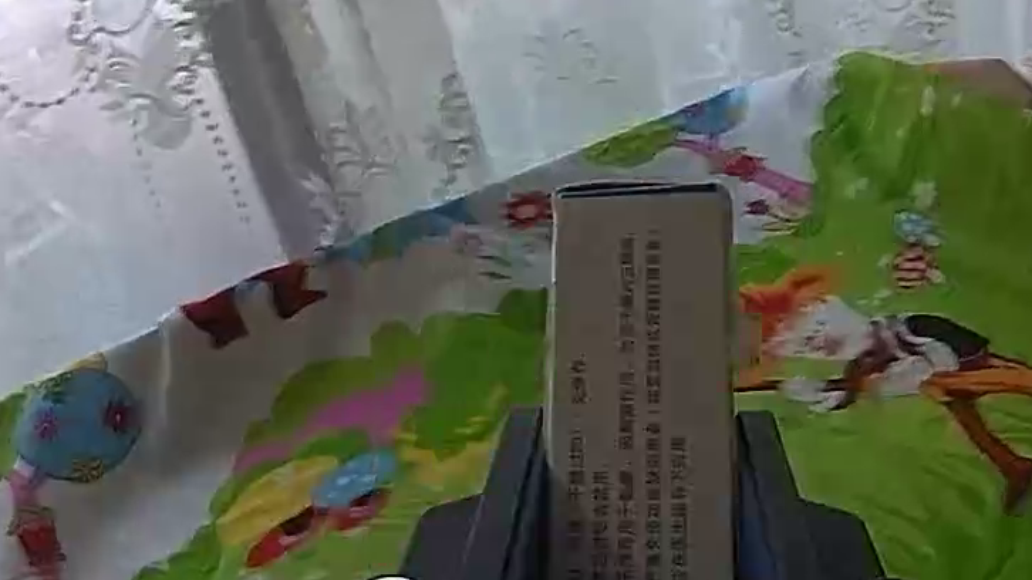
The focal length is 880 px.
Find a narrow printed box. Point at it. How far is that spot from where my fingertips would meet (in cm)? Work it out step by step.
Where the fingertips would meet: at (632, 431), depth ≈ 13.1 cm
Narrow printed box: at (640, 452), depth ≈ 10.5 cm
Ahead = object depth - fingertip depth = 10.5 - 13.1 = -2.6 cm
Right of the fingertips ≈ 0.1 cm
Down from the fingertips ≈ -0.4 cm
Straight-line distance = √(ahead² + right² + down²) = √((-2.6)² + 0.1² + (-0.4)²) = 2.6 cm
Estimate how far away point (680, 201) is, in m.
0.118
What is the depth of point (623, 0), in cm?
74.1
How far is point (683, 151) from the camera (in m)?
0.716
